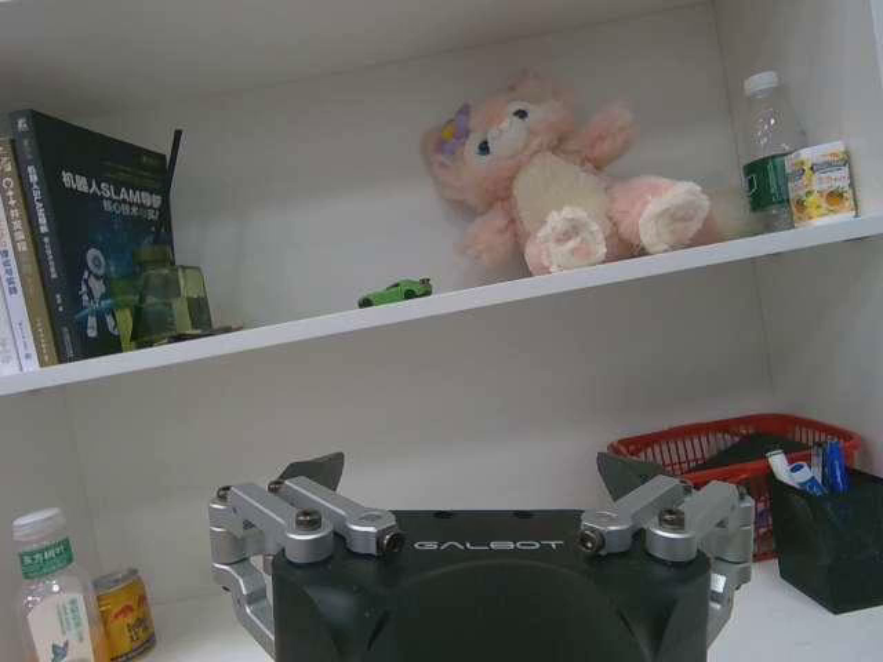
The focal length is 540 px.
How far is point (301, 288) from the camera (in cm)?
73.4
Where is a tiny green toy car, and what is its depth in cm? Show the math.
Pixel: (393, 290)
Endpoints: (359, 299), (431, 285)
Size in pixels = √((431 - 359)² + (299 - 285)²) = 73 px
Actual size ≈ 7.9 cm
Distance from the camera = focal length × actual size / size in pixels = 540 × 7.9 / 73 = 58.4 cm
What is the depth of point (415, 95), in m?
0.72
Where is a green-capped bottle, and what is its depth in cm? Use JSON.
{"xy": [46, 607], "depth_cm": 51.6}
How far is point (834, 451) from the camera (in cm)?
53.4
